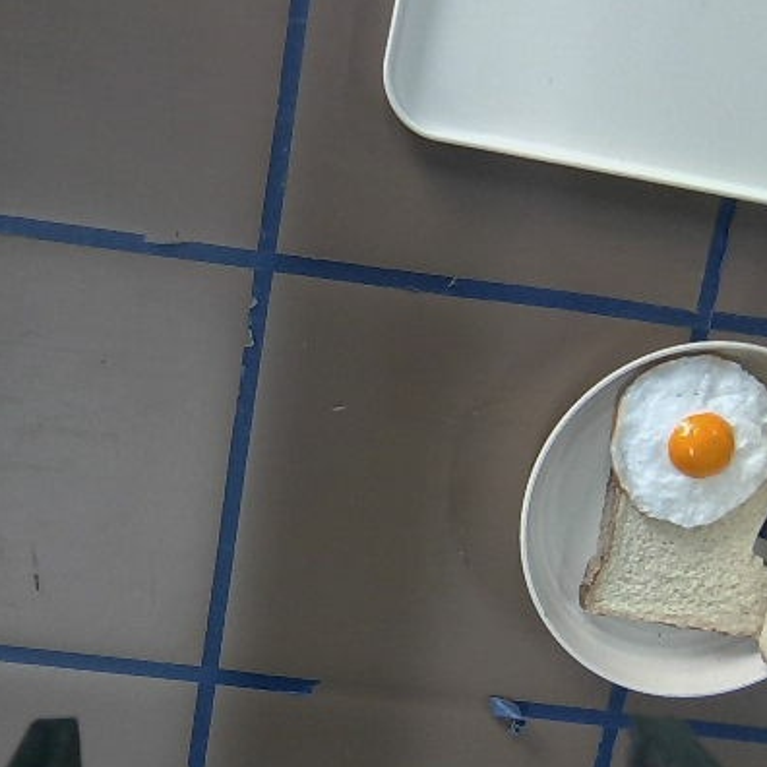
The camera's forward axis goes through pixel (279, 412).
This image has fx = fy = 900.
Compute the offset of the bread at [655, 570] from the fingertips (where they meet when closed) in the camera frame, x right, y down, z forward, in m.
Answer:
[0.196, 0.028, 0.334]
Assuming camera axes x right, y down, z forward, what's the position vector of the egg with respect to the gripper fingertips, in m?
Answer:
[0.203, -0.045, 0.304]
